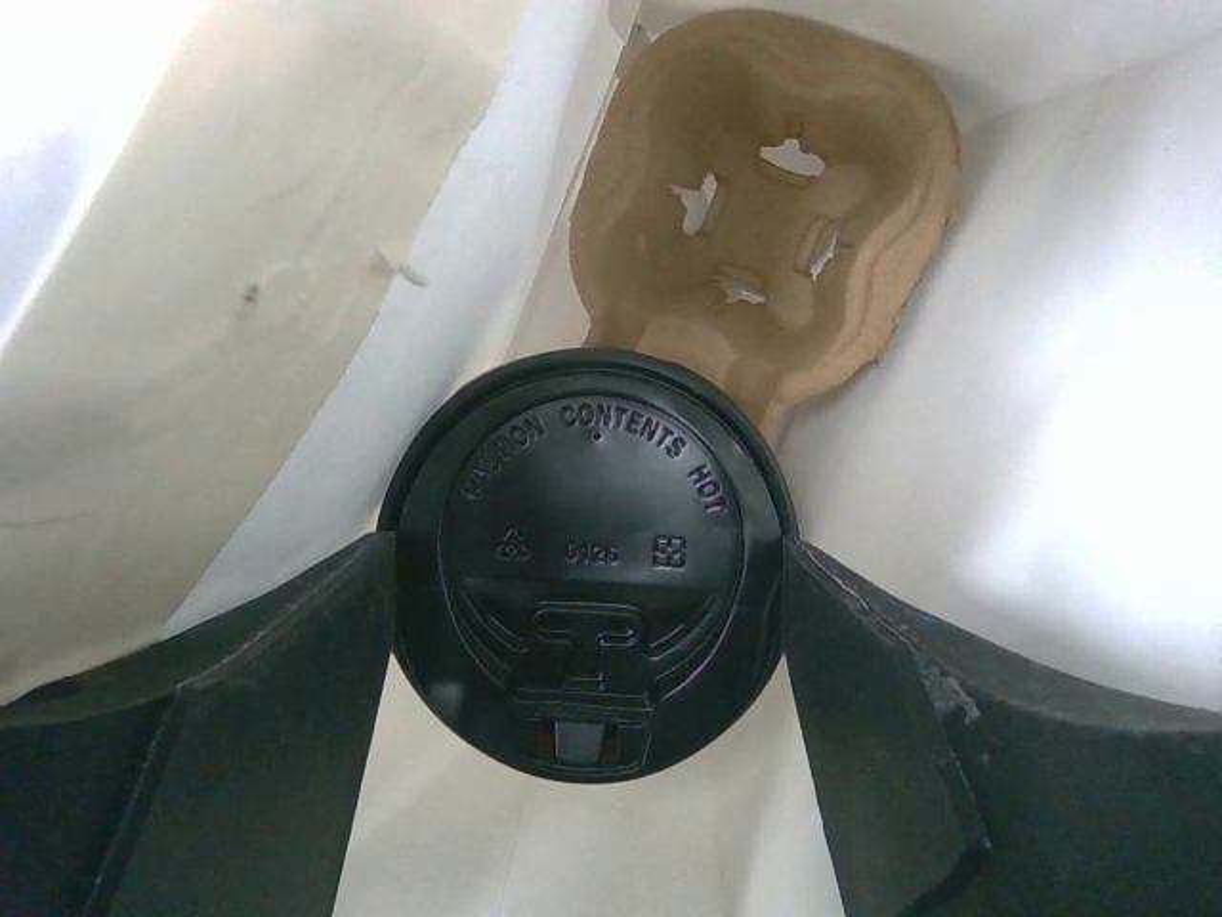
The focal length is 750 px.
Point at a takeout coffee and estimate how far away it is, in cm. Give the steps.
Pixel: (590, 516)
Edge pixels: (572, 350), (613, 780)
Size in pixels = sqrt((613 - 572)**2 + (780 - 350)**2) = 432 px
True size ~ 8.3 cm
Distance = focal length * true size / size in pixels = 750 * 8.3 / 432 = 14.4 cm
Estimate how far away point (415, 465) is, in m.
0.146
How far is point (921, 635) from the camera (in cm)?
9.4
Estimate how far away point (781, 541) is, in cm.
14.2
